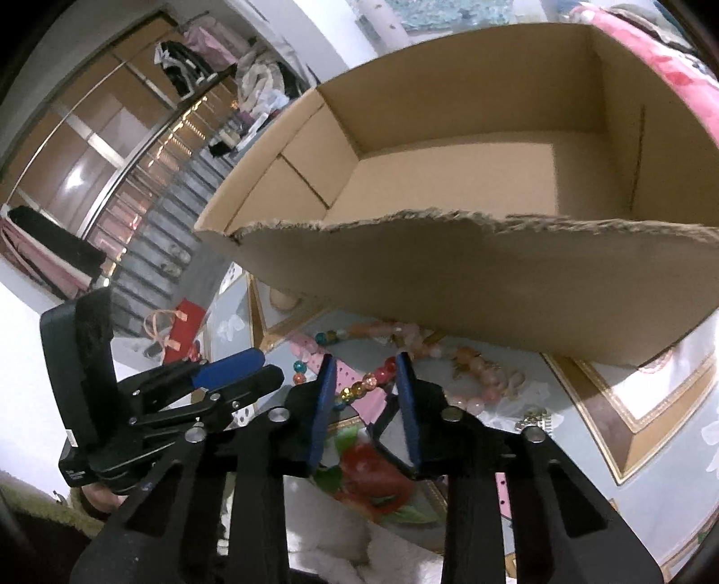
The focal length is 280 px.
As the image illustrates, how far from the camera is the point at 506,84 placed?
6.32 inches

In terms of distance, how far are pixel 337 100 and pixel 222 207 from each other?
0.582 ft

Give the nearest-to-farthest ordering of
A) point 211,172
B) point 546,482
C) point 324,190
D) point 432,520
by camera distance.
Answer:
1. point 546,482
2. point 432,520
3. point 324,190
4. point 211,172

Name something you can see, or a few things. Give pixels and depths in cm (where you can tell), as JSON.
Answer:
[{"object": "paler pink bead strand", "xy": [477, 373]}, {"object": "cardboard box", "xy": [454, 180], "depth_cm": 21.4}]

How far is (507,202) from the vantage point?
0.579ft

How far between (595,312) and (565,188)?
0.144 meters

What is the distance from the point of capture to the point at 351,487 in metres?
0.140

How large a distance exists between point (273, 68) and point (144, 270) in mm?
1873

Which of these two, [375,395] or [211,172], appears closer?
[375,395]

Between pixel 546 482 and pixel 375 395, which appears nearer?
pixel 546 482

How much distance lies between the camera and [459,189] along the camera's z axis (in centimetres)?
20.7

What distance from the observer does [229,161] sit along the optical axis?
7.011 ft

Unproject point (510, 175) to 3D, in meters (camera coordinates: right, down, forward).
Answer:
(0.113, -0.095, 0.185)

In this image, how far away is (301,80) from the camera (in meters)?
1.514

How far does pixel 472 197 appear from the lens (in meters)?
0.196

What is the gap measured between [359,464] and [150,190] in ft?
8.296

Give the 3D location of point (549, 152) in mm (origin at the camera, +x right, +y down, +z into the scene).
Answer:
(153, -120, 172)

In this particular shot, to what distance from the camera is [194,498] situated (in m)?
0.042
